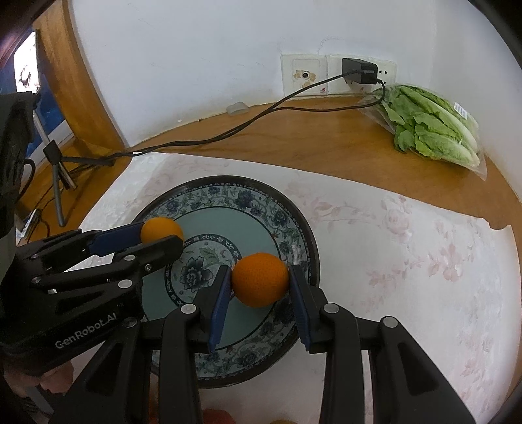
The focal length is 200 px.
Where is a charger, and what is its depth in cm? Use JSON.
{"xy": [365, 71], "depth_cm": 22.8}
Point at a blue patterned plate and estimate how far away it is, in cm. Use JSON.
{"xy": [229, 218], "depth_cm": 17.4}
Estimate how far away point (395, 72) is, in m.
0.284
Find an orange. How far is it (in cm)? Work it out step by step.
Position in the image: (260, 276)
Endpoints: (251, 254), (268, 304)
Apparent span = sqrt((268 - 251)^2 + (304 - 254)^2) = 53 px
Physical span: about 3.1 cm
Depth = focal length * physical span / apparent span = 200 * 3.1 / 53 = 11.7 cm
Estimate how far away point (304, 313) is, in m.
0.077
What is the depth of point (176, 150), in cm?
27.5
